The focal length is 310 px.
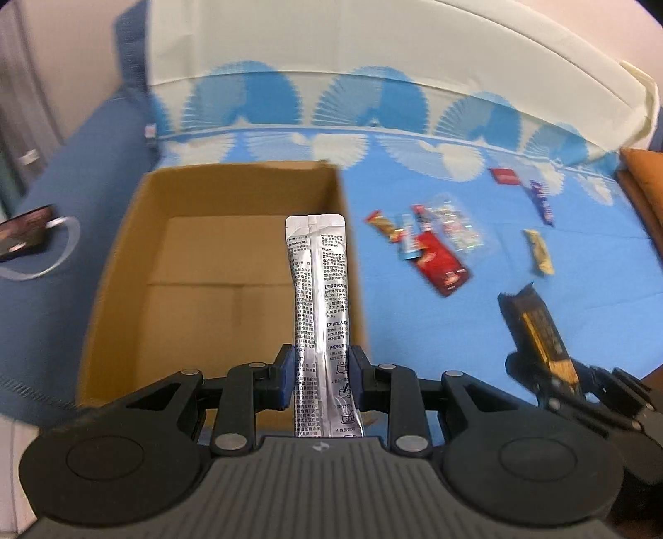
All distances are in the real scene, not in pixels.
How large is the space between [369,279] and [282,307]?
144 millimetres

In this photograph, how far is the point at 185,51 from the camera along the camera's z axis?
463 millimetres

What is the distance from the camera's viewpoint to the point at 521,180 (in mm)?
631

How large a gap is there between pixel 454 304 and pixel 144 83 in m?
0.750

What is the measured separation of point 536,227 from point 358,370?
0.648 metres

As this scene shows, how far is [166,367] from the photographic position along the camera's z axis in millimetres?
343

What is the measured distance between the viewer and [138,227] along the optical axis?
0.367 metres

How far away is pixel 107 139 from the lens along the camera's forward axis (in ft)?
1.416

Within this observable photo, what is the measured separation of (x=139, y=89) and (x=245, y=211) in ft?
1.359

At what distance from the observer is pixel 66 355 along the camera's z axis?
28.3 cm

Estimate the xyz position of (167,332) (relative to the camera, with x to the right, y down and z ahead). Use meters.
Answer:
(-0.206, 0.073, 0.368)

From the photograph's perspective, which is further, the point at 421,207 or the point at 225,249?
the point at 421,207

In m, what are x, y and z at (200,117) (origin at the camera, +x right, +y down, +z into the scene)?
(-0.274, -0.357, 0.584)

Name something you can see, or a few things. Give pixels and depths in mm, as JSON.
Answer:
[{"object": "small orange-red bar", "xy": [383, 224], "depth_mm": 522}, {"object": "red packet", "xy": [504, 175], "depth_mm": 634}, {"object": "blue patterned cloth", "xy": [456, 332], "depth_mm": 423}, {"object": "purple bar", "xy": [541, 201], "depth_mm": 574}, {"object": "yellow bar", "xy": [539, 251], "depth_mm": 495}, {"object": "red pouch", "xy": [444, 265], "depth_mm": 483}]

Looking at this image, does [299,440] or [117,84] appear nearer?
[299,440]

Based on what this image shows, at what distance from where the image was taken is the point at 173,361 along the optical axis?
0.348 metres

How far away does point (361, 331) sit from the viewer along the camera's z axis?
28.2 cm
